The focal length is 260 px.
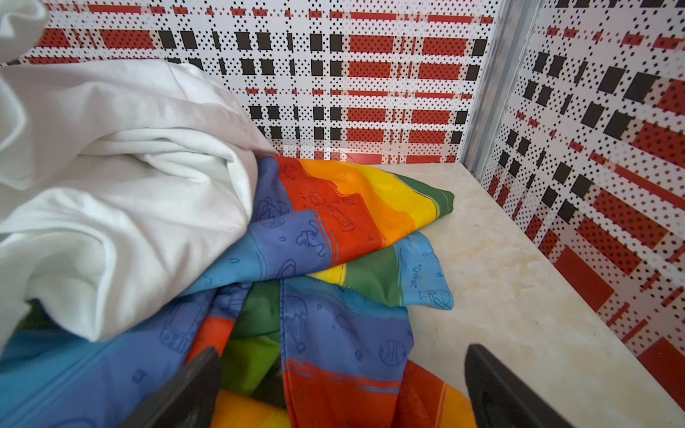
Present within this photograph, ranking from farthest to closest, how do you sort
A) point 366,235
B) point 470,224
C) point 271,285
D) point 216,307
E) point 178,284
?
point 470,224
point 366,235
point 271,285
point 216,307
point 178,284

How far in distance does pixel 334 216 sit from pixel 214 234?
96 mm

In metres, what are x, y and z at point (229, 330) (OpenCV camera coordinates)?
(-0.063, 0.061, 0.148)

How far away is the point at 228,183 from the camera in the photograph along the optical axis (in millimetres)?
172

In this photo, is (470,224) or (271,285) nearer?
(271,285)

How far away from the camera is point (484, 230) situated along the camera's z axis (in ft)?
1.08

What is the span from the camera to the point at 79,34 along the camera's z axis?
14.98 inches

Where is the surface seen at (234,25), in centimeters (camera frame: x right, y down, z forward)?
(-15.7, -25.8, 38.7)

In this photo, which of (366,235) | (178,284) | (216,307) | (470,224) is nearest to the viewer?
(178,284)

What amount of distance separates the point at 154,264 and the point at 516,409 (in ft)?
0.48

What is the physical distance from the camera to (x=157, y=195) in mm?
143

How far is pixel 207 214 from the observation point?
0.15 m

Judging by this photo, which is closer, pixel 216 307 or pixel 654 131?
pixel 216 307

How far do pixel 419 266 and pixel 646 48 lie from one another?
11.12 inches

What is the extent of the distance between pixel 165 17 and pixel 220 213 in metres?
0.38

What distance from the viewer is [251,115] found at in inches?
18.26

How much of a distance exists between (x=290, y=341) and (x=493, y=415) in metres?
0.11

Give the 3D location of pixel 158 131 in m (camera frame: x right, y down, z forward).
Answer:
(-0.107, -0.045, 0.155)

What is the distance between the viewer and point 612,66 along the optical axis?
267mm

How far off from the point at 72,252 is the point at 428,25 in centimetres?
46.5

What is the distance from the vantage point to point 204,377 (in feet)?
0.26

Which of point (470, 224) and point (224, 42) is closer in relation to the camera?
point (470, 224)

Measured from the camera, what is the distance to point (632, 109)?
0.25m
